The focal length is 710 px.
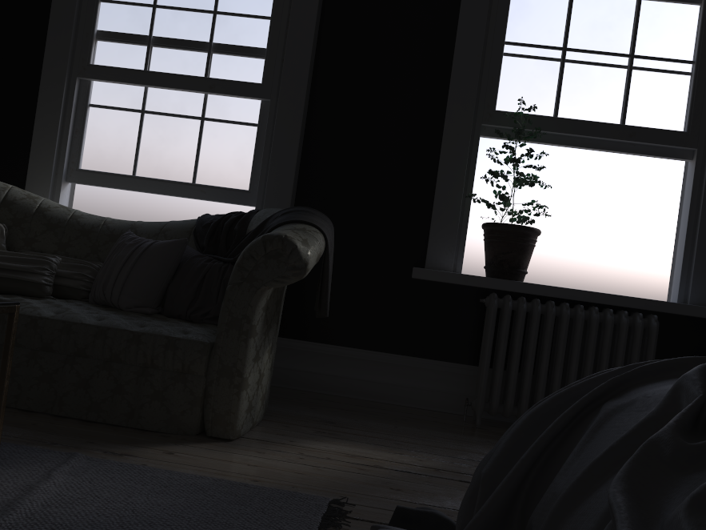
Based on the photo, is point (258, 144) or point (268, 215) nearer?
point (268, 215)

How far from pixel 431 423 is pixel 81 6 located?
3645 mm

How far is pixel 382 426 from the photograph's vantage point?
393cm

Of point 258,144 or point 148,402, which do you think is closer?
point 148,402

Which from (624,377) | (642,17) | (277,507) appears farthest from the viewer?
(642,17)

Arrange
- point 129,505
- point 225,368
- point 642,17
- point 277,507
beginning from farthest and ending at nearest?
point 642,17, point 225,368, point 277,507, point 129,505

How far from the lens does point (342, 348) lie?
15.6 feet

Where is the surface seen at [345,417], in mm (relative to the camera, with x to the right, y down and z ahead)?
(-46, 866, 4025)

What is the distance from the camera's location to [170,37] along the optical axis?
15.9 feet

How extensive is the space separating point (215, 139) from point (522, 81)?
2.09 meters

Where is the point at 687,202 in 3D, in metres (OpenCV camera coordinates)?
(2.14, -0.40, 4.55)

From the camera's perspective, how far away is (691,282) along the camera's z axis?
4459 mm

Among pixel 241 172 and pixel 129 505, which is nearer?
pixel 129 505

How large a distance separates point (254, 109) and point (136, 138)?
852 millimetres

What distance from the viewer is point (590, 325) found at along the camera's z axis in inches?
169

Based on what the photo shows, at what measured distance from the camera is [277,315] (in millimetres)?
3561

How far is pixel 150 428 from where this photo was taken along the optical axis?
3107 mm

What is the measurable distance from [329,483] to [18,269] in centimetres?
216

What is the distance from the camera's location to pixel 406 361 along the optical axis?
471 cm

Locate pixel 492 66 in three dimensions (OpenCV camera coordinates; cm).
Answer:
(91, -129, 463)

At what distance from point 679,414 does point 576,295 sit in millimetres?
3024

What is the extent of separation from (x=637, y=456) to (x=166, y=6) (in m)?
4.48

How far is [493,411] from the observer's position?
170 inches
